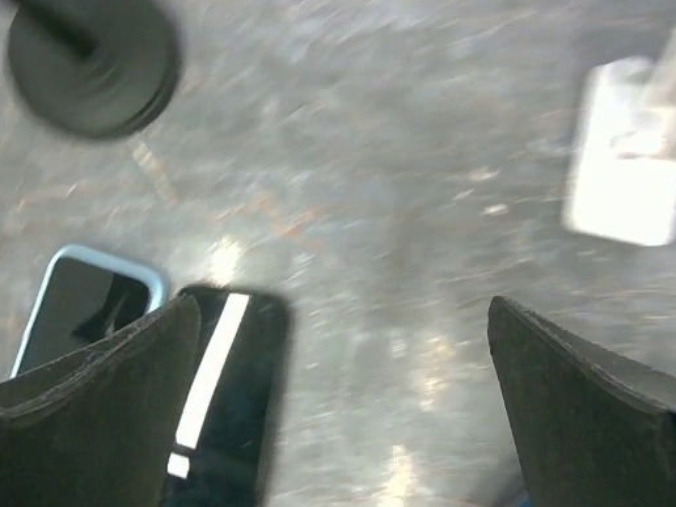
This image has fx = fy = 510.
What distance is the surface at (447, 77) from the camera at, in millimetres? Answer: approx. 330 mm
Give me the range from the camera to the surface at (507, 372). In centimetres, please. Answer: approx. 13.2 cm
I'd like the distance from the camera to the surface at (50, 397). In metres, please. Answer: approx. 0.081 m
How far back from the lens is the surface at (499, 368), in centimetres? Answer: approx. 13.9 cm
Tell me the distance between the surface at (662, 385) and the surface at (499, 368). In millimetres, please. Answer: approx. 58 mm
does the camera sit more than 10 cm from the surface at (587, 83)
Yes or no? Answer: yes
